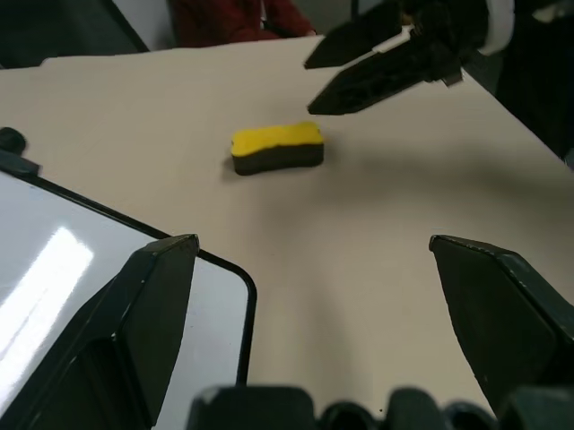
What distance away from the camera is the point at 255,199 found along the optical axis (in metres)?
0.245

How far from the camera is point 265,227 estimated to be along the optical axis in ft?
0.734

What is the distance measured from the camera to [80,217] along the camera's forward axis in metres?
0.132

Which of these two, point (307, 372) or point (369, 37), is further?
point (369, 37)

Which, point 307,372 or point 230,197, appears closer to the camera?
point 307,372

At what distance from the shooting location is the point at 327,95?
202 millimetres

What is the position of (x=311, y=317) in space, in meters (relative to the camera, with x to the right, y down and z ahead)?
(0.013, 0.050, 0.178)

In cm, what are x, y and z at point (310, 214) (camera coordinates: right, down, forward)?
(1.6, -0.3, 23.3)

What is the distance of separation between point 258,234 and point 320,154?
80 mm

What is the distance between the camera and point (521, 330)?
65 mm

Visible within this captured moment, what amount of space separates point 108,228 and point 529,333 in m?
0.133

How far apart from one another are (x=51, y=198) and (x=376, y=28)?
0.694ft

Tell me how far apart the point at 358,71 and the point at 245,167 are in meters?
0.103

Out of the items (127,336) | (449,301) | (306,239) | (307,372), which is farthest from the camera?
(306,239)

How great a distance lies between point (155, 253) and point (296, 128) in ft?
0.687

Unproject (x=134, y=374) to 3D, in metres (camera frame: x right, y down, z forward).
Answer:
(-0.027, 0.028, 0.062)

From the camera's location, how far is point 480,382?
7.8cm

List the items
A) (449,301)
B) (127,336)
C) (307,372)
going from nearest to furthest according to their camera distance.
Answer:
(127,336)
(449,301)
(307,372)

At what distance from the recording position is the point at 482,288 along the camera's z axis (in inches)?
3.05

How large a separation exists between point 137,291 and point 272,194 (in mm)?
187

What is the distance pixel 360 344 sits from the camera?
0.165m

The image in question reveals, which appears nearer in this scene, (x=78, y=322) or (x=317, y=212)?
(x=78, y=322)

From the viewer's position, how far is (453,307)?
0.091 meters
